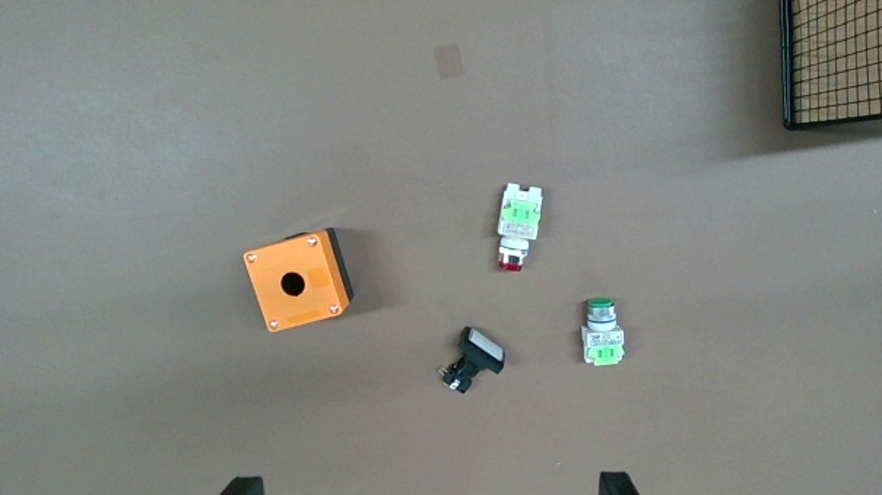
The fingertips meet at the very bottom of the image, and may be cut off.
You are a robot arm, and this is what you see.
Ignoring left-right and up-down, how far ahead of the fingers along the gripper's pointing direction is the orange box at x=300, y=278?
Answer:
0.354 meters along the approach axis.
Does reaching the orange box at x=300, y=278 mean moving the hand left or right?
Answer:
Left, that's it.
